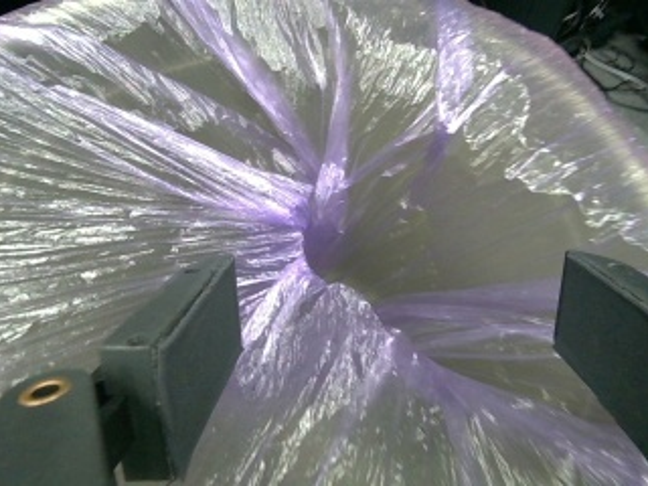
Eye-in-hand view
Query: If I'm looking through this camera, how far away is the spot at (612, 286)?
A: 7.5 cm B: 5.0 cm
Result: A
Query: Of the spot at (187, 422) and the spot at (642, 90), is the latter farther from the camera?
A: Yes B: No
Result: A
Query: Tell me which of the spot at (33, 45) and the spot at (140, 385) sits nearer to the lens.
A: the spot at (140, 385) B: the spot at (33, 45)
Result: A
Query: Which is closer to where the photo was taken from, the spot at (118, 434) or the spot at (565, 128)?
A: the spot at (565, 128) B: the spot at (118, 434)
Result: B
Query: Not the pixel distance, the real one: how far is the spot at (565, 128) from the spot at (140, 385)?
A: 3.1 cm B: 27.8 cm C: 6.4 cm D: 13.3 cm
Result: D
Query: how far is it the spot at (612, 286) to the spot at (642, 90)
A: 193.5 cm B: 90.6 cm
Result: A
